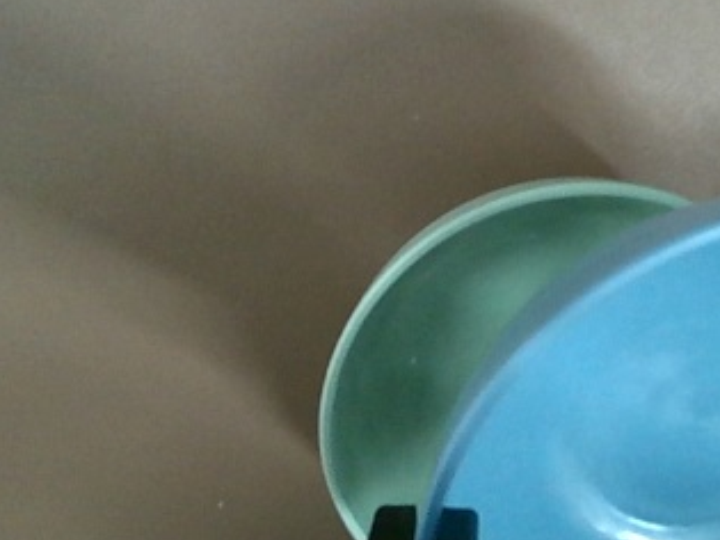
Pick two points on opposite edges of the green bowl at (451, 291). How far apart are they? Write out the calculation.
Real span ≈ 9.7 cm
Edges: (325, 476), (583, 180)
Apparent span = sqrt((583 - 325)^2 + (476 - 180)^2) = 393 px
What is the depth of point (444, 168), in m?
0.27
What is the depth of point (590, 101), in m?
0.26
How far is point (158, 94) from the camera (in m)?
0.25
